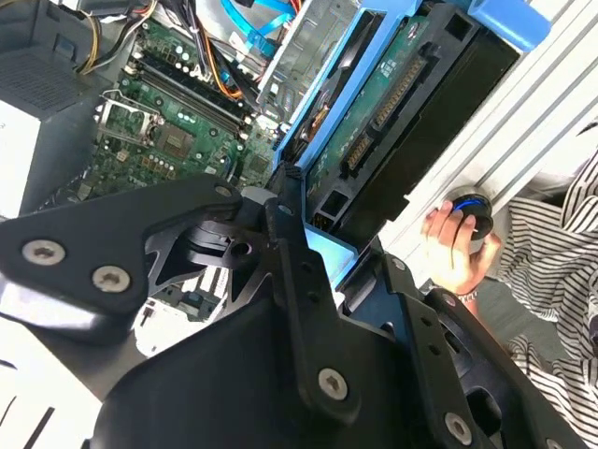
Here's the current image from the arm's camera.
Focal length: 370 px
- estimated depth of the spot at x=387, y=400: 2.9 inches.
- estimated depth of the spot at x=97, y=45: 16.0 inches.
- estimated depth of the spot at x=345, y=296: 5.3 inches.
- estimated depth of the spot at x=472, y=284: 22.1 inches.
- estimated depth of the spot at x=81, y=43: 17.0 inches.
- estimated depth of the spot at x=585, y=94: 18.1 inches.
